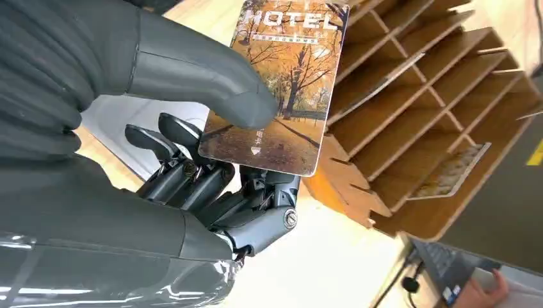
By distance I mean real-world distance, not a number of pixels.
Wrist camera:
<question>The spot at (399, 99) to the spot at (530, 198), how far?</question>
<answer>About 23.0cm apart.</answer>
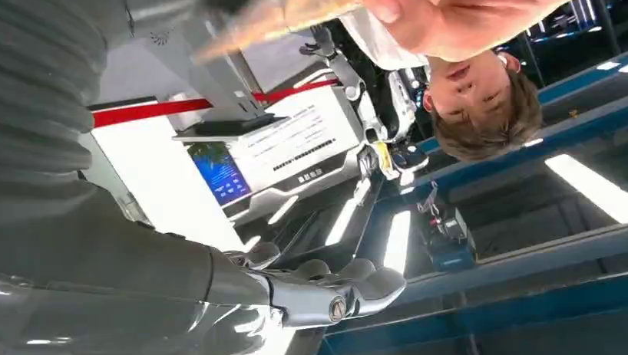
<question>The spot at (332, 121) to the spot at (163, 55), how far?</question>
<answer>About 549.9cm apart.</answer>
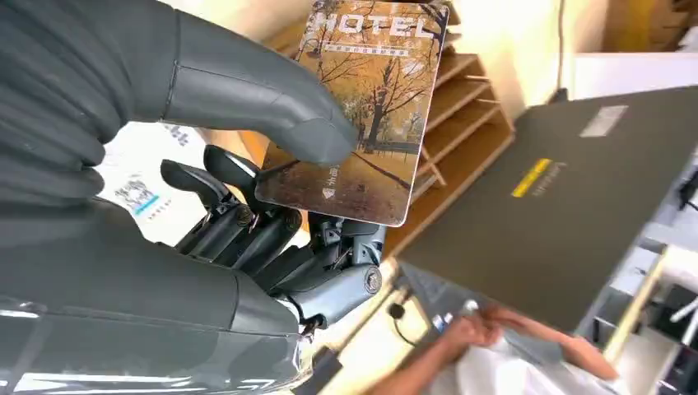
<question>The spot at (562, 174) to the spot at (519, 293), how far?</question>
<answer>About 17.9cm apart.</answer>
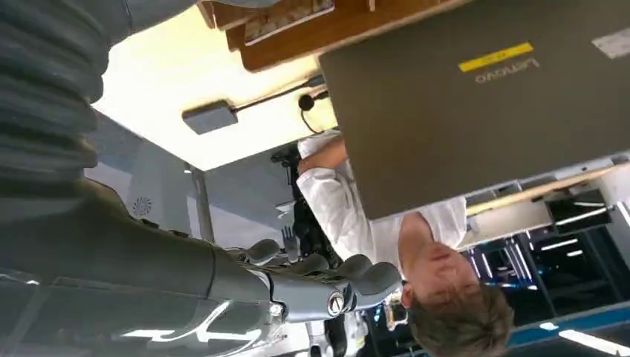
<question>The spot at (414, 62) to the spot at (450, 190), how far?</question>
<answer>About 16.7cm apart.</answer>
